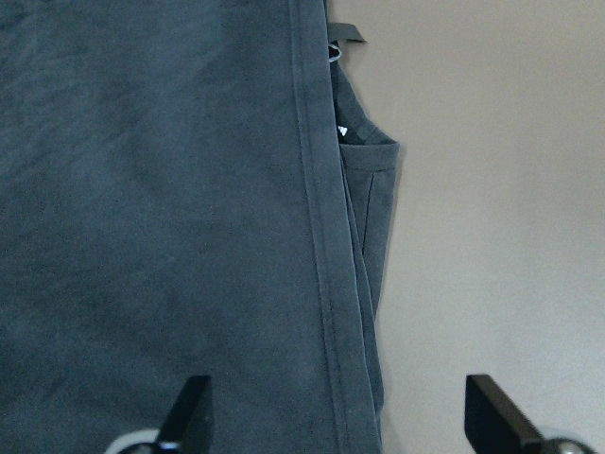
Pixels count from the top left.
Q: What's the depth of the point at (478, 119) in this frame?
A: Depth: 0.303 metres.
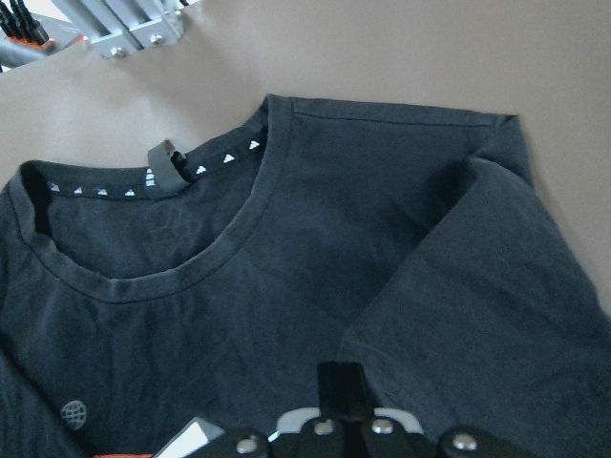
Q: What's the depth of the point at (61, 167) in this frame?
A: Depth: 0.358 metres.
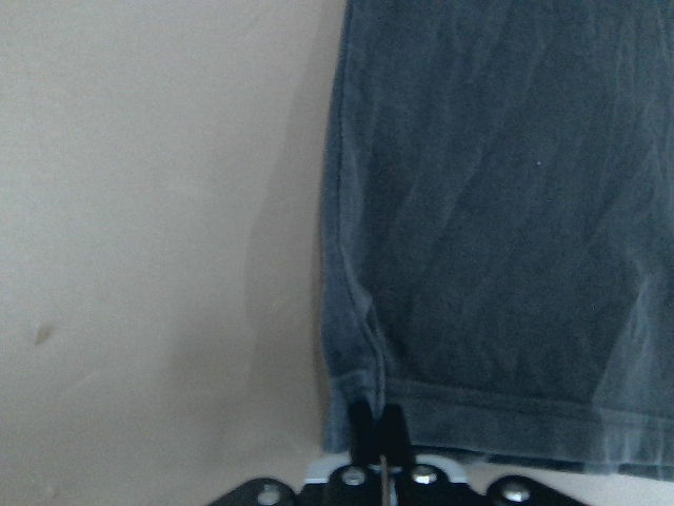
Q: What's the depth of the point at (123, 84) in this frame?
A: Depth: 0.140 metres.
